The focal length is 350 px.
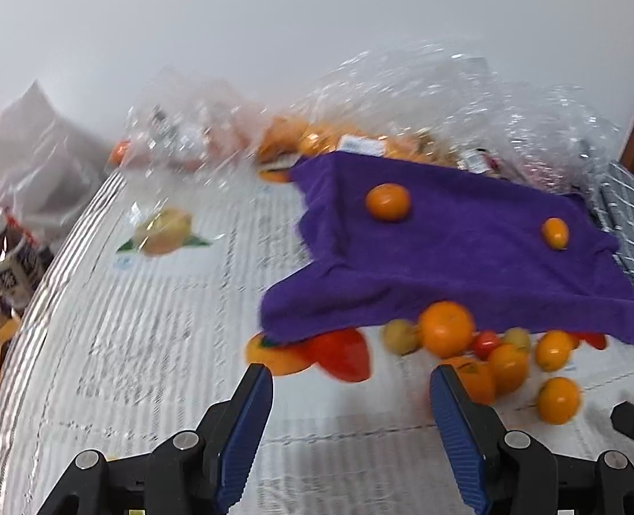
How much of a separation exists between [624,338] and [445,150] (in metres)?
0.324

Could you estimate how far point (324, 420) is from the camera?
190 mm

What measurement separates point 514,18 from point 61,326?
2.298 ft

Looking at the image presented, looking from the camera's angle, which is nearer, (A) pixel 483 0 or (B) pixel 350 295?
(B) pixel 350 295

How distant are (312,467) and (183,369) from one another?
101 mm

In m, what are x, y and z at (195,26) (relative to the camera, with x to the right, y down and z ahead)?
(-0.182, -0.333, 0.407)

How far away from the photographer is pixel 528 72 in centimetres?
46.7

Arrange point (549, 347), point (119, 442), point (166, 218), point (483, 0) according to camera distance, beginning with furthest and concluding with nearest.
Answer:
point (483, 0)
point (166, 218)
point (549, 347)
point (119, 442)

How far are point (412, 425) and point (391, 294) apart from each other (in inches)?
3.55

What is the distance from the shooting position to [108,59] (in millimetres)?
413

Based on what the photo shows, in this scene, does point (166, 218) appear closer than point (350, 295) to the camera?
No

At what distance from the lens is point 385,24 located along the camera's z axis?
42.7cm

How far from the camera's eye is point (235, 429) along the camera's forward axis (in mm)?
79

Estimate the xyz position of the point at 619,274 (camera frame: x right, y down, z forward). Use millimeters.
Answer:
(331, 12, 283)

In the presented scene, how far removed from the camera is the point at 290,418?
0.620 ft

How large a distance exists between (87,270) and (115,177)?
0.174 meters

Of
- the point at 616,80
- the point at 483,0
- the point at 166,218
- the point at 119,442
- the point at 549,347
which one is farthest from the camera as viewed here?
the point at 616,80

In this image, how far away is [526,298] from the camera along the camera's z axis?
23.5 centimetres

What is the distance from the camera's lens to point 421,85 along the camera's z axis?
44.8 cm

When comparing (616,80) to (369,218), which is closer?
(369,218)

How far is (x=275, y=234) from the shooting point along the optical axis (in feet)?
1.057

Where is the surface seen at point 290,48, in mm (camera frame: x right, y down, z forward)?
(-45, -302, 445)

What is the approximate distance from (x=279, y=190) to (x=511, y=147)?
1.118 feet
